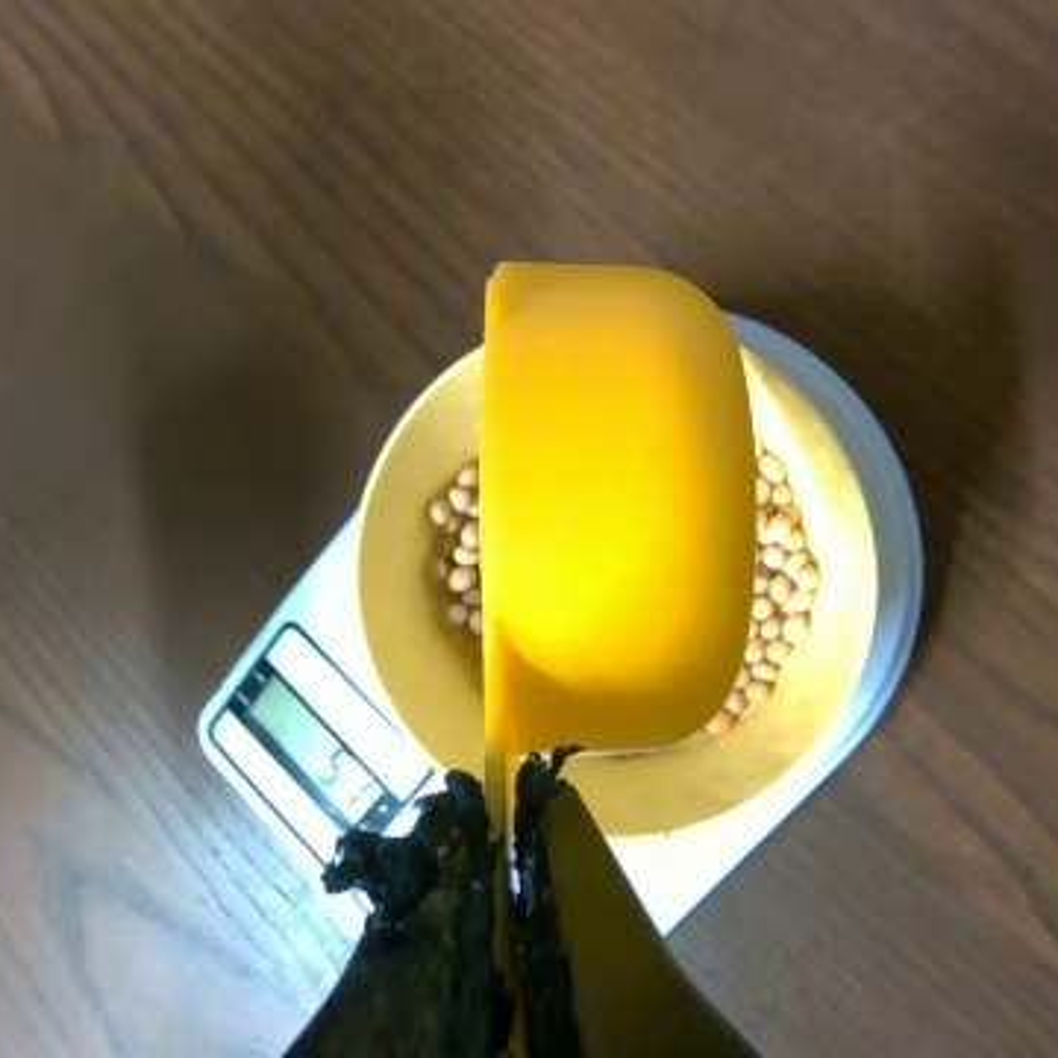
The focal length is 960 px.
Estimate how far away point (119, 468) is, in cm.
35.3
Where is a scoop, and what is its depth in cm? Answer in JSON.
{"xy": [618, 421], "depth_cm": 10.2}
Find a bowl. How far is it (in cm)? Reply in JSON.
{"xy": [656, 792], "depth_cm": 22.4}
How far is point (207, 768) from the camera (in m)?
0.339
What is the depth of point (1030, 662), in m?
0.261
